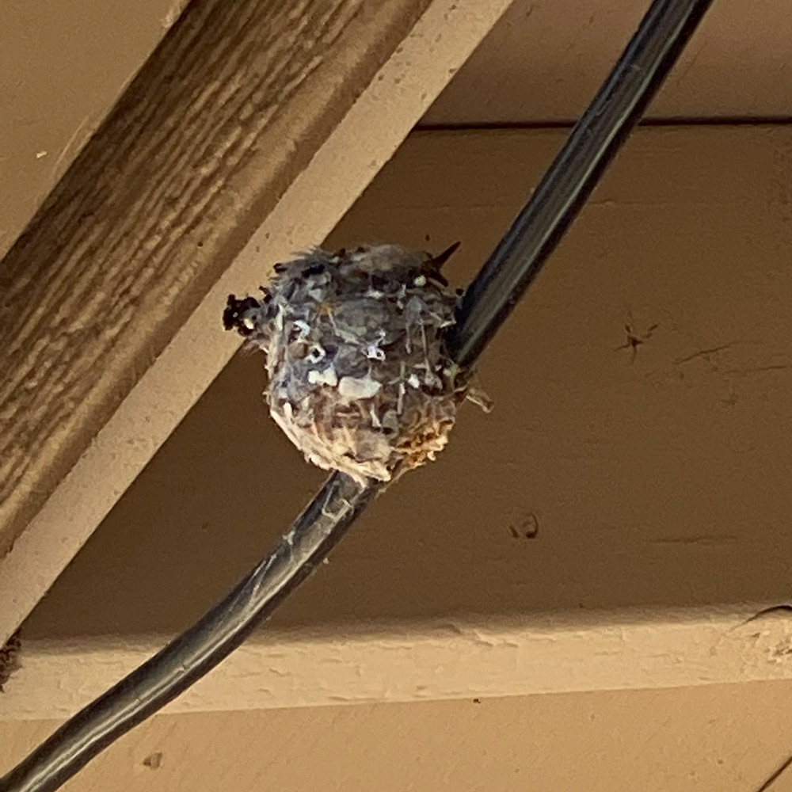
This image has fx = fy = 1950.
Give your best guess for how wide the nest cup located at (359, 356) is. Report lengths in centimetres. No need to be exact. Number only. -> 4
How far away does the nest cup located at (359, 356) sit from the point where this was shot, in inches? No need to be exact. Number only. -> 16
